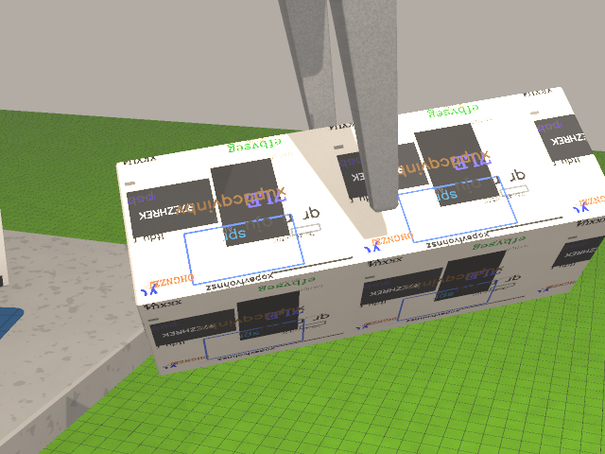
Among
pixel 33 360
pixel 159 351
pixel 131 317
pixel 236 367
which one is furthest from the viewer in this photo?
pixel 236 367

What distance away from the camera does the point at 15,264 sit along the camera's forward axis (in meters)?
0.818

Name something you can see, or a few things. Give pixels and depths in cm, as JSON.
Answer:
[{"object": "box", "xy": [346, 265], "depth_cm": 35.0}]

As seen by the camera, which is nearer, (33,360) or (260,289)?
(260,289)

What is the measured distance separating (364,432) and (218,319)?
1.686 metres

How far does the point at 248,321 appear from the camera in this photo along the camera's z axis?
374 millimetres

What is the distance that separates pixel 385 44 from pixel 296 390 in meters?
1.922

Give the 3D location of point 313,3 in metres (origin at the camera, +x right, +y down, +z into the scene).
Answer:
(0.005, -0.110, 0.427)

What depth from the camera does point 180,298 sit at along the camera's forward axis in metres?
0.341

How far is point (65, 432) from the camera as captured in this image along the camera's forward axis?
1990mm

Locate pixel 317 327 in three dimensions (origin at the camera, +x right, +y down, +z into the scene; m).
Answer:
(0.007, 0.046, 0.398)

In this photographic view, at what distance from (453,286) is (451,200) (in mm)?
46

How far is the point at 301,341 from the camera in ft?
1.337

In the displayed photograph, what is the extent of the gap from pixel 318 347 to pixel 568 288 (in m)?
2.005

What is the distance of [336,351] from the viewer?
238.4cm

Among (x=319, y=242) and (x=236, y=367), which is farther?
(x=236, y=367)

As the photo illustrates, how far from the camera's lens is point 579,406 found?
6.881 ft

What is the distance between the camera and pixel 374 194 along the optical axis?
337 millimetres
